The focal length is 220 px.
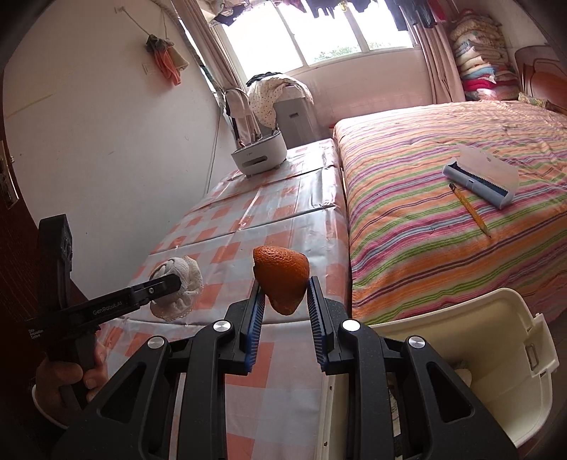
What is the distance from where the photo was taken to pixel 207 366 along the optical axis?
0.060m

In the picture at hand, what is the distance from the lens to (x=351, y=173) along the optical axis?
552mm

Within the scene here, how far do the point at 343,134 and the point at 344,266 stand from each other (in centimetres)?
87.4

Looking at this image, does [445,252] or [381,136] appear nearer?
[445,252]

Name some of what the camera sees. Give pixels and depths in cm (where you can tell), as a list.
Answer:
- cream trash bin (496, 354)
- lint roller case (482, 175)
- striped bed (443, 212): 26.0 cm
- pencil (470, 209): 23.5 cm

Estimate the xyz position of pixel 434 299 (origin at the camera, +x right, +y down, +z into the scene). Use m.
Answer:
(0.180, 0.080, 0.207)

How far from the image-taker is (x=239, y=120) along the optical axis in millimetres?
1600

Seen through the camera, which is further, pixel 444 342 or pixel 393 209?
pixel 393 209

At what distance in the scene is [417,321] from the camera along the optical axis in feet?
0.529

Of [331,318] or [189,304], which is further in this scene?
[189,304]

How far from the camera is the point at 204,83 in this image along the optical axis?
4.279ft

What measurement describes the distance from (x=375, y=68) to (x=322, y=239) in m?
2.622

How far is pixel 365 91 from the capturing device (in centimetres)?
203.2

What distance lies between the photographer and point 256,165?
0.796m

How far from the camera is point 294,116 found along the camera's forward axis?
6.204 feet

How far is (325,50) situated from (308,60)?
258 millimetres

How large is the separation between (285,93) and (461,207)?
6.502 feet

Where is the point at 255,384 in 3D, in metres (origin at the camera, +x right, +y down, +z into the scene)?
(-0.029, 0.152, 0.178)
